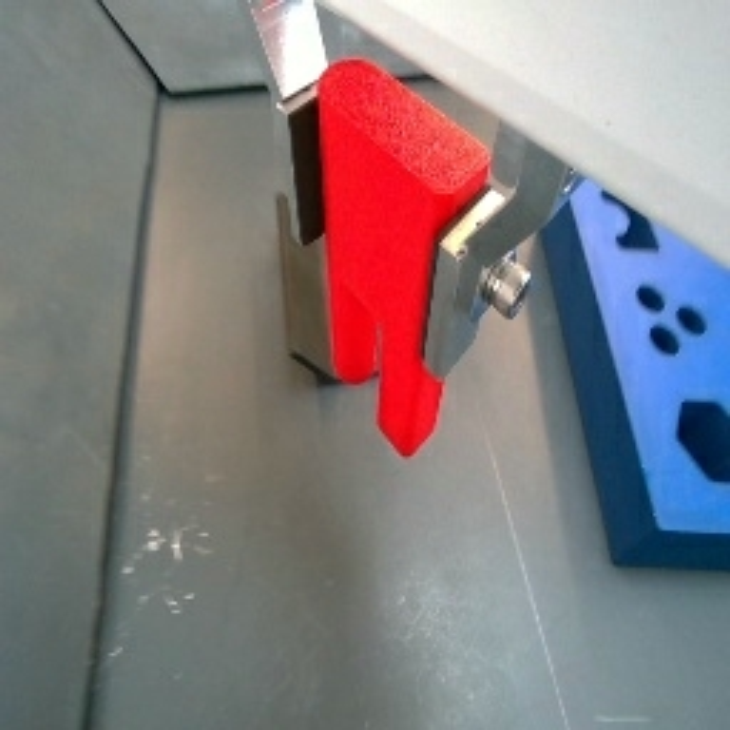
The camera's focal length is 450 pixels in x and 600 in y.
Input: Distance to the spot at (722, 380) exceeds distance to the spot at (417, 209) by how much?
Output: 163 millimetres.
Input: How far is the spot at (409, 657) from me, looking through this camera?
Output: 248 millimetres.
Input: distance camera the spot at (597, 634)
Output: 255 millimetres.
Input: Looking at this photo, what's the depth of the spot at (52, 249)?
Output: 306 millimetres.
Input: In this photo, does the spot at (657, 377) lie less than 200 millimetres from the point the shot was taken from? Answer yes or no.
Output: No.
